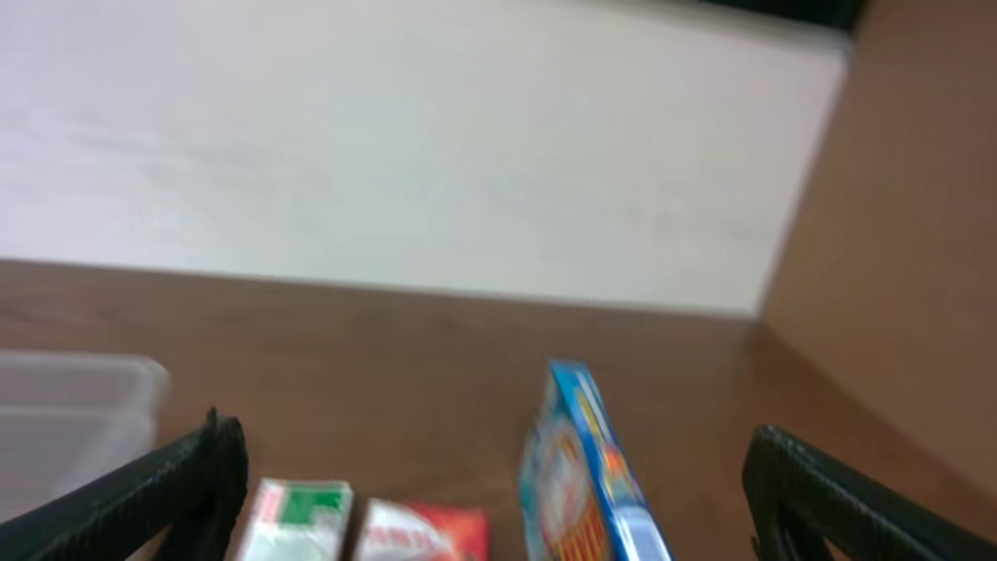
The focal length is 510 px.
> Before grasping the blue box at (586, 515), does the gripper need to go left?
Nope.
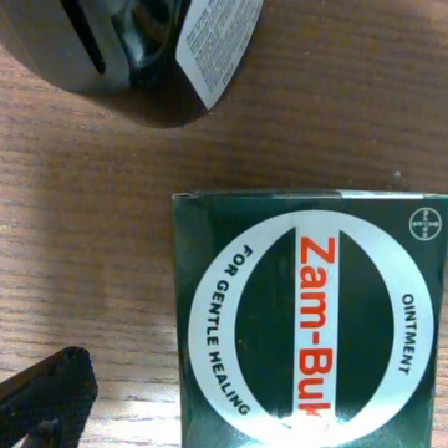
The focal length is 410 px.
> Before grasping the dark bottle, does the gripper need to go left?
Yep.
